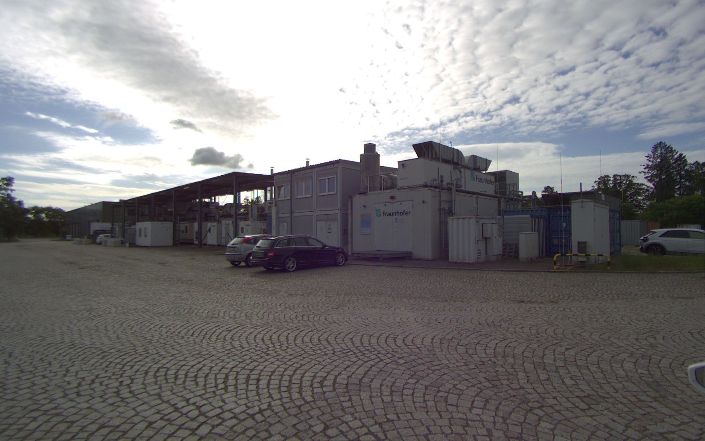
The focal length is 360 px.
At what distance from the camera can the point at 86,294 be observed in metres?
8.62

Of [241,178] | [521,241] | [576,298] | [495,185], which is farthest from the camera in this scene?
[241,178]

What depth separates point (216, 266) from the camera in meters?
16.3

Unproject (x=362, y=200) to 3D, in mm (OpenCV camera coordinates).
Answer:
(439, -1258, 21101)

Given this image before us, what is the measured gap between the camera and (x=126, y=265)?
17185 millimetres

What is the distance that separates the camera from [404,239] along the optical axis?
18.9 metres

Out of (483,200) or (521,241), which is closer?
(521,241)

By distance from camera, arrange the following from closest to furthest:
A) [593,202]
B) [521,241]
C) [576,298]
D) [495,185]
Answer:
1. [576,298]
2. [593,202]
3. [521,241]
4. [495,185]

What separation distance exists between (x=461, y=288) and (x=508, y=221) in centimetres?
1028

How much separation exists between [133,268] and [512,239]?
18438 mm

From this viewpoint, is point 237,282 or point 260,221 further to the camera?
point 260,221

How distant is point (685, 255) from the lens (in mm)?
15471

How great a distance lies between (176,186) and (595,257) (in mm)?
45829

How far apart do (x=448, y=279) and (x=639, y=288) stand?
5090mm

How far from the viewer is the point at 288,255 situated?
14791 millimetres

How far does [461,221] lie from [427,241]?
206 cm

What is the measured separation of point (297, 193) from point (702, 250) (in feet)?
73.0

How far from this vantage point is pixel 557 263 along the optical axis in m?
14.8

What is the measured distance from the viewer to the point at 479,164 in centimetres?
2352

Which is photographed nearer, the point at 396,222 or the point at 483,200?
the point at 396,222

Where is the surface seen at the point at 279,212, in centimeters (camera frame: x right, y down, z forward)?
(-561, -76, 2690)

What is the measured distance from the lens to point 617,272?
12996 millimetres

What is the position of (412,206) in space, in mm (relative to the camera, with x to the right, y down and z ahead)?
(2951, -827, 18624)
